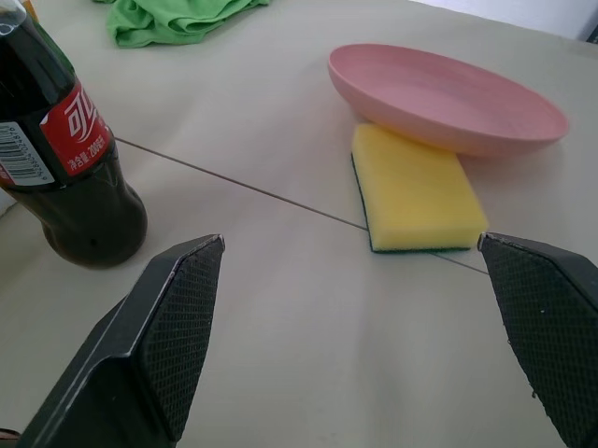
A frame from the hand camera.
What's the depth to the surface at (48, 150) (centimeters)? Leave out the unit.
15.7
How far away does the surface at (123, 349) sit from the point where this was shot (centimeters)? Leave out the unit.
5.5
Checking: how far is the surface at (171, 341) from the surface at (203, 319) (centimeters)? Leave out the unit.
1.7
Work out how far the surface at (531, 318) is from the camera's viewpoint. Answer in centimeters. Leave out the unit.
7.8
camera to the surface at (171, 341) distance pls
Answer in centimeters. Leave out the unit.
6.6
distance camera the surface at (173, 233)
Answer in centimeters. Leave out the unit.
24.0
